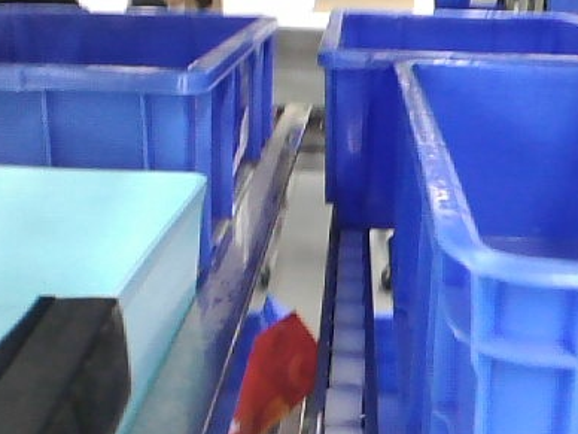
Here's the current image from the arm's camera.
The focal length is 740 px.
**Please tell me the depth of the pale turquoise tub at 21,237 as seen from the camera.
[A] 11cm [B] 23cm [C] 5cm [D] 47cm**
D

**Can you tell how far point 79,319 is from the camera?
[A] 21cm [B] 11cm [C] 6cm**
B

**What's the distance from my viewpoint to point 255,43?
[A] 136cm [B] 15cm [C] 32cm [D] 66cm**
D

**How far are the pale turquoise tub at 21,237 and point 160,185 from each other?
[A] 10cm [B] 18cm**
A

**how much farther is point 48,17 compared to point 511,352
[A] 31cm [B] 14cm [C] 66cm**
C

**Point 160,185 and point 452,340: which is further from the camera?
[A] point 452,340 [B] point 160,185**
B

